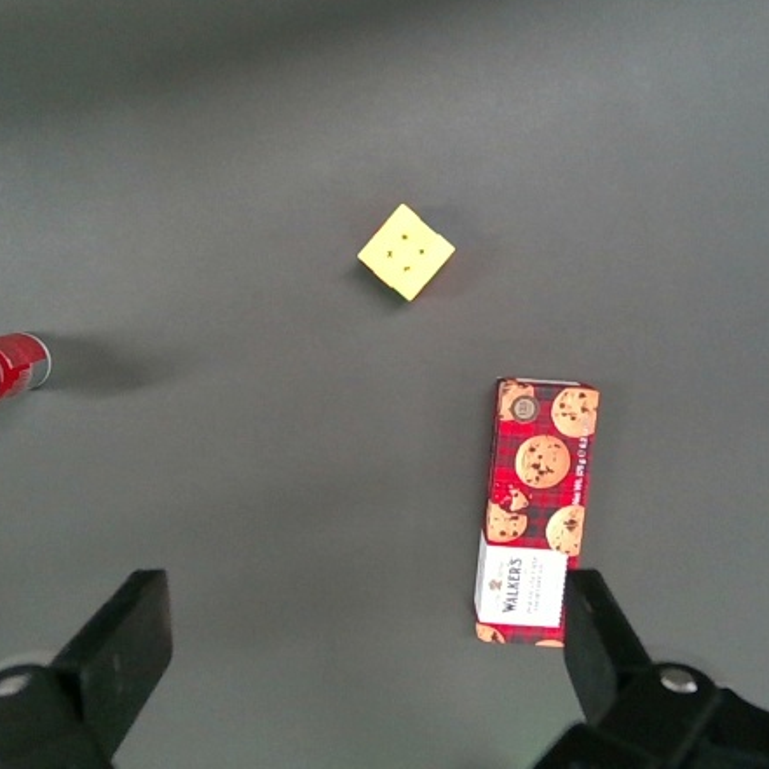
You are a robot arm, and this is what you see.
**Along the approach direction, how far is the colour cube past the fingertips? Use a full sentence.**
The along-axis distance from the fingertips to the colour cube works out to 40.4 cm.

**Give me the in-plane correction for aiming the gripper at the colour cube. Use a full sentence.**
Depth aside, aligning with the colour cube needs a move of 1.2 cm right and 8.3 cm up.

